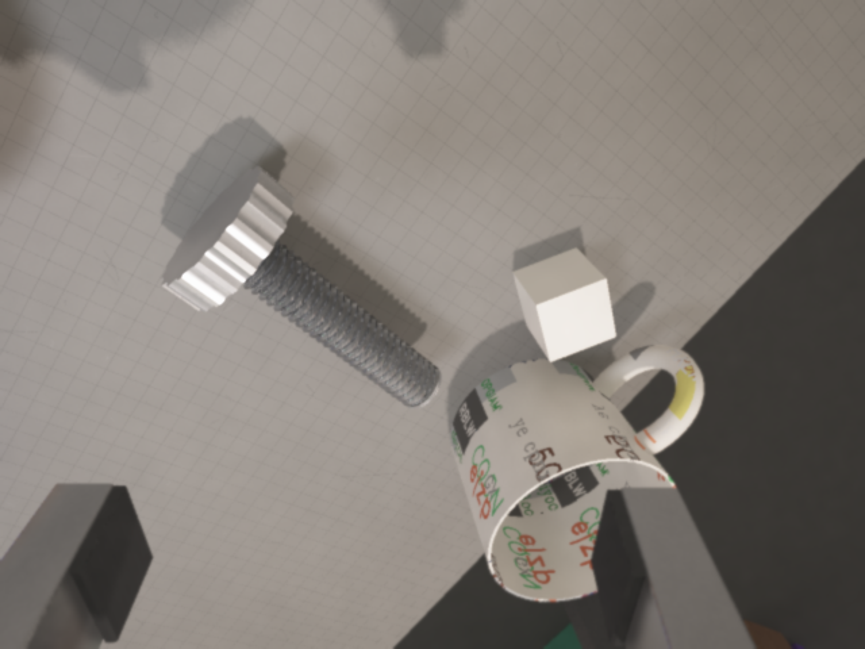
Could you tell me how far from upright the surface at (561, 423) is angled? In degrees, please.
1
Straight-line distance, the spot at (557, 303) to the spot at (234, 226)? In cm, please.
12.0
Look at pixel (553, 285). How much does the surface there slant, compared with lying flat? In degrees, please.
90
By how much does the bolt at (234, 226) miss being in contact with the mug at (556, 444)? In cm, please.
3.4
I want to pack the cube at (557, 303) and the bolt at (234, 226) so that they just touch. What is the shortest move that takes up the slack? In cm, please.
4.2
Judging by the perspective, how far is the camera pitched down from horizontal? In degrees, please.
56
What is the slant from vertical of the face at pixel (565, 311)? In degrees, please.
90
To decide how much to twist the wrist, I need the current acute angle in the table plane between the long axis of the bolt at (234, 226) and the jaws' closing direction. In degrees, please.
47
